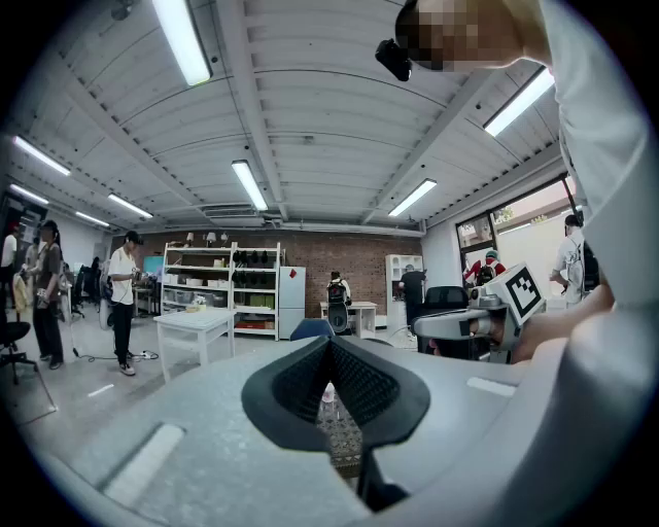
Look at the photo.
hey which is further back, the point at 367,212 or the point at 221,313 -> point at 367,212
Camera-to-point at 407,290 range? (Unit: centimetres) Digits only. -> 315
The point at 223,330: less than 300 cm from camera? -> Yes.
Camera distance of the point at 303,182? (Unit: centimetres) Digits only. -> 251
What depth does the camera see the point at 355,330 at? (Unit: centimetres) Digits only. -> 344
